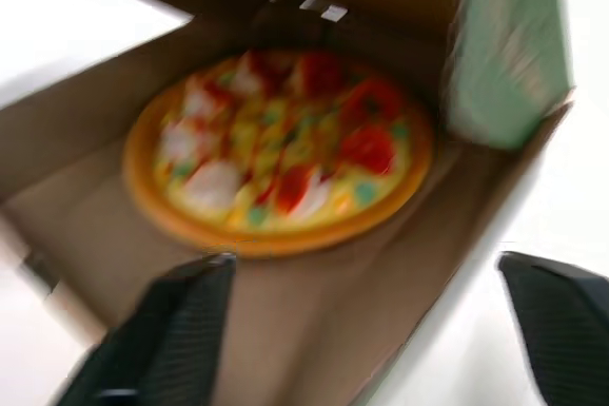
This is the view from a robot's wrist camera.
Any idea how wide the pizza is? Answer in a sentence.

The physical width of the pizza comes out to 6.6in.

What's the depth of the pizza in this frame? Answer in a sentence.

From the lens, the pizza is about 8.8in away.

